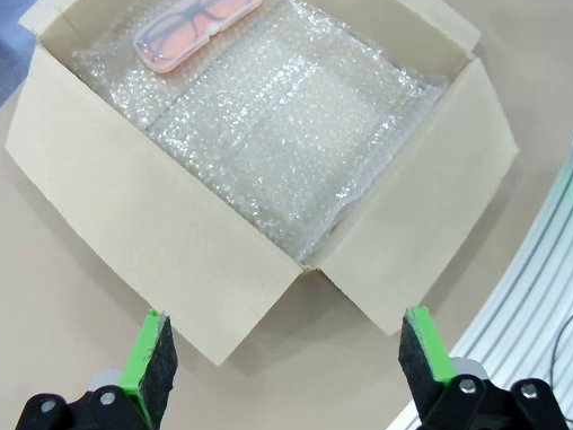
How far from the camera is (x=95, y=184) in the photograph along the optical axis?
1.121ft

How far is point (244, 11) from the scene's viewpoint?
0.422 meters

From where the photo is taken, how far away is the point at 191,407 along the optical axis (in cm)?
37.3

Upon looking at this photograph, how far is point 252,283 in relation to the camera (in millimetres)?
307

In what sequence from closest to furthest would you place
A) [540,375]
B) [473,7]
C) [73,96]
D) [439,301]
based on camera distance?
[73,96]
[439,301]
[473,7]
[540,375]

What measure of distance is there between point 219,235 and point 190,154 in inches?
5.21

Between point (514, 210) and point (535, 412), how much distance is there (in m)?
0.390

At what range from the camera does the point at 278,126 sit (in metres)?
0.413

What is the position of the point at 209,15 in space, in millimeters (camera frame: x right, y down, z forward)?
(-84, -222, 412)

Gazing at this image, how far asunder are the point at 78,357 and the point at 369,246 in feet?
1.045

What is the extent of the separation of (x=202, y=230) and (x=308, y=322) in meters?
0.150

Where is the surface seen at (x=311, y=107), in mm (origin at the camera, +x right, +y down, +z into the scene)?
(27, -112, 418)

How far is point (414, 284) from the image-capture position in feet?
1.129

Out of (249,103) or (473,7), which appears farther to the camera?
(473,7)

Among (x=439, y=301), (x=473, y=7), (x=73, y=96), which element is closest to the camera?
(x=73, y=96)

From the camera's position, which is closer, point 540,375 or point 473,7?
point 473,7

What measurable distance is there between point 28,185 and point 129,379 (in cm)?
41.4

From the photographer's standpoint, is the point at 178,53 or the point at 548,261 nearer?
the point at 178,53

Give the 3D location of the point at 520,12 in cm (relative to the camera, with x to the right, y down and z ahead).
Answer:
(33.2, -28.1, 46.0)

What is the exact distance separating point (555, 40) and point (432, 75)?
0.834 feet

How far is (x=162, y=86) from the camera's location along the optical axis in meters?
0.418

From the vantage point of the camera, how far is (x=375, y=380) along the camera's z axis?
0.380m

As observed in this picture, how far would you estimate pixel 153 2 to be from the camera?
1.396 ft
